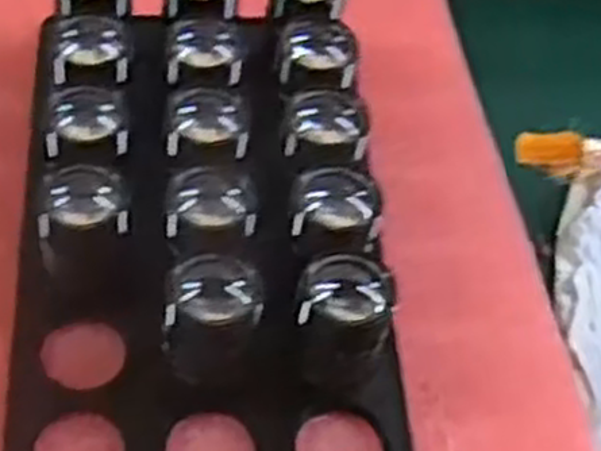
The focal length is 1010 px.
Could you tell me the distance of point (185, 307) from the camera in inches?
9.27

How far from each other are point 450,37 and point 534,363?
0.122 m

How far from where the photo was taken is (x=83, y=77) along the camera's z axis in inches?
11.03

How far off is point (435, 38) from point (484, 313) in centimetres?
10.5

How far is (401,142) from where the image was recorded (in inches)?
12.41

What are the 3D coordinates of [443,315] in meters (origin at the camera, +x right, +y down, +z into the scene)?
(0.039, 0.025, 0.281)

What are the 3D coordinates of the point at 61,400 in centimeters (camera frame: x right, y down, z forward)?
(-6.0, 4.4, 24.9)

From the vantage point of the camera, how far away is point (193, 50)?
28.1 cm

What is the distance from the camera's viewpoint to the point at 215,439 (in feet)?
0.816

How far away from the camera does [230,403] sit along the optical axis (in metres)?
0.253

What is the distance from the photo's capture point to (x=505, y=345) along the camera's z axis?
0.910 feet

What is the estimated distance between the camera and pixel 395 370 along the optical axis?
26.5cm

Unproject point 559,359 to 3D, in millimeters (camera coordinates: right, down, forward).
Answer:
(69, 36, 278)

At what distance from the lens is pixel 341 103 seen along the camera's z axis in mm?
276
